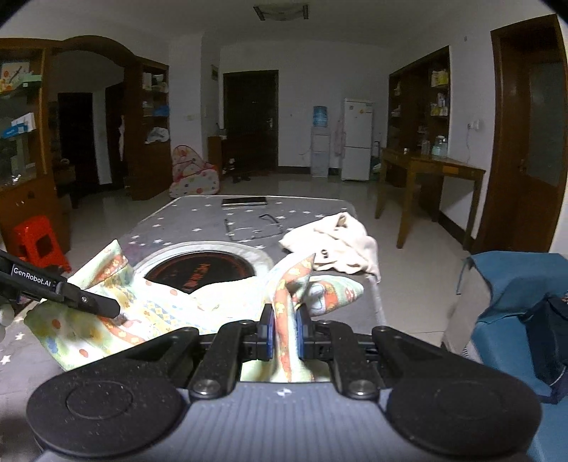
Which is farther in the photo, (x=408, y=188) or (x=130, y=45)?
(x=130, y=45)

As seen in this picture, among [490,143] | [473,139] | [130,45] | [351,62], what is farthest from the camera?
[351,62]

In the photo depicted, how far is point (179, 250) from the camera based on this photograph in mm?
615

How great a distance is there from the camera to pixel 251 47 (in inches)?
151.97

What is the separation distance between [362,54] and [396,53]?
67.0cm

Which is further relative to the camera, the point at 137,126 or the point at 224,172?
the point at 224,172

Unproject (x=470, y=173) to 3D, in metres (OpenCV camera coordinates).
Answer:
(1.596, -0.615, 1.786)

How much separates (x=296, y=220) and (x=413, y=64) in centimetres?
373.4

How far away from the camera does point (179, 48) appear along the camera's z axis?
3.212 m

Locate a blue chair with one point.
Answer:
(515, 302)

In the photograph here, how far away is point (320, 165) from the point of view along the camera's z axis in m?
4.648

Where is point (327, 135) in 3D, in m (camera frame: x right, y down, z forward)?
(0.784, -1.993, 4.443)

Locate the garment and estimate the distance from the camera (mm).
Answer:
(149,309), 216 mm

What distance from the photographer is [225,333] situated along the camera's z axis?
3.37 inches

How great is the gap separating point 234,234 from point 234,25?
15.853ft

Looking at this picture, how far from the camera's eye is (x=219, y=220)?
788 mm

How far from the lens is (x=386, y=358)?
7.2cm

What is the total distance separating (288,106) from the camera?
434.3 cm

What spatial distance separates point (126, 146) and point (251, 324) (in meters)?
4.181
